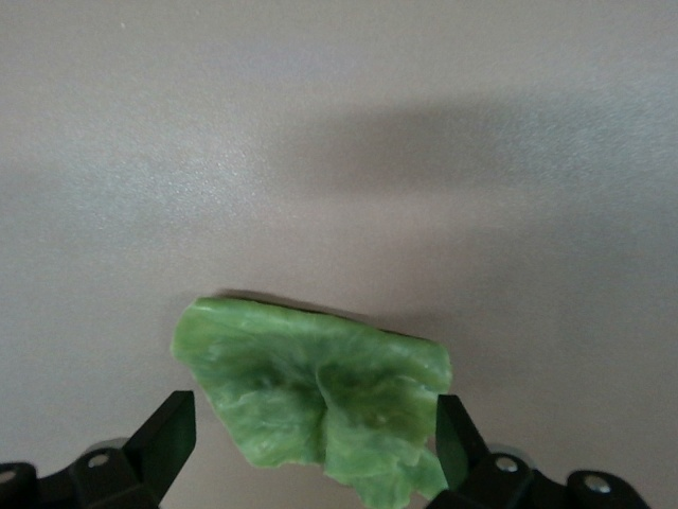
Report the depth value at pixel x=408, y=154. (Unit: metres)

Looking through the camera, pixel x=408, y=154 is about 0.163 metres away.

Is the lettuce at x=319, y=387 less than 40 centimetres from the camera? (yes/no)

yes

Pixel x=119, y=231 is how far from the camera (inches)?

The distance between the lens and pixel x=119, y=231 is 6.7 inches.

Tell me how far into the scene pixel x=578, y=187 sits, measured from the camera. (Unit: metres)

In camera coordinates, pixel x=578, y=187 has a depth of 0.165 metres.

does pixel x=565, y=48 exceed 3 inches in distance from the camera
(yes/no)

yes

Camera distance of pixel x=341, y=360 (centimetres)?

Pixel x=341, y=360 sits 17.6 centimetres from the camera.

